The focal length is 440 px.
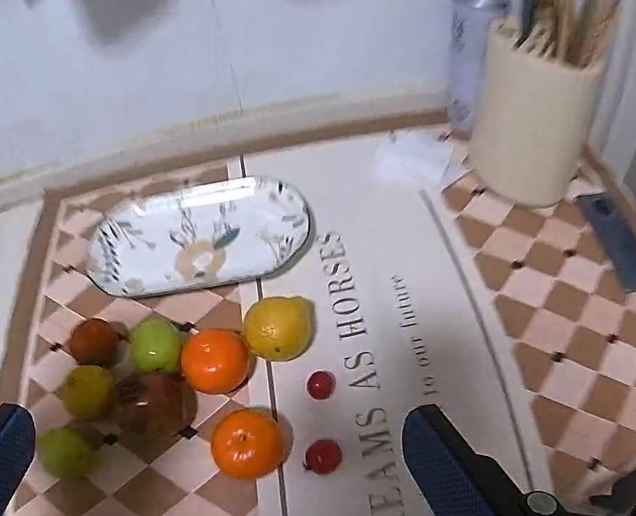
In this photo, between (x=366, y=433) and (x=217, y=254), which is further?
(x=217, y=254)

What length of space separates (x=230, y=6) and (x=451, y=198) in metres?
0.376

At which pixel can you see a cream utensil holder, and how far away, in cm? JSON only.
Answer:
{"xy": [532, 108], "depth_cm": 44.6}

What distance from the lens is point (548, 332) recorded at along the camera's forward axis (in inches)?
17.23

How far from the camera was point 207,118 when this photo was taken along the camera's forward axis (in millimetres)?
632

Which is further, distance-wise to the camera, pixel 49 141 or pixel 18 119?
pixel 49 141

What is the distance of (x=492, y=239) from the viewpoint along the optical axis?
1.707ft

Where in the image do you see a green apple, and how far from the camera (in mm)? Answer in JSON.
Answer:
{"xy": [156, 343], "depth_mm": 403}

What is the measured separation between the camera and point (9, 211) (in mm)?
622

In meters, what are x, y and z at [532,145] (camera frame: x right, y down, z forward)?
(0.264, -0.135, 0.480)

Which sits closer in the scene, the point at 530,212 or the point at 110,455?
the point at 110,455

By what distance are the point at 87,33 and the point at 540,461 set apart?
0.714 metres

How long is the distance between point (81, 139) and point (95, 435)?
448 mm

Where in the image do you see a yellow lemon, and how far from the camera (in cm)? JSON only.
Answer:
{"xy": [276, 327], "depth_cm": 40.4}

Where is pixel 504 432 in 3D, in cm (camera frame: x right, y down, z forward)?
(18.7, 16.0, 37.7)

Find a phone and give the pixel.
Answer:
[615, 251]

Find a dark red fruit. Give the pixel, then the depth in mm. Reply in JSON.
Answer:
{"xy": [156, 402], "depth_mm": 353}

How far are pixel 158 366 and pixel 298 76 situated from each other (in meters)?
0.445

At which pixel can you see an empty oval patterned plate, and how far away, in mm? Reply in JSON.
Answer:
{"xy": [201, 244], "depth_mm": 530}

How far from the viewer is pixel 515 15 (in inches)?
22.09

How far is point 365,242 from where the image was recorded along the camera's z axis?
0.526 meters

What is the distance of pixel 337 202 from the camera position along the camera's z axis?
0.570m

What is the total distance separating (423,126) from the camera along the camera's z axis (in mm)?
664
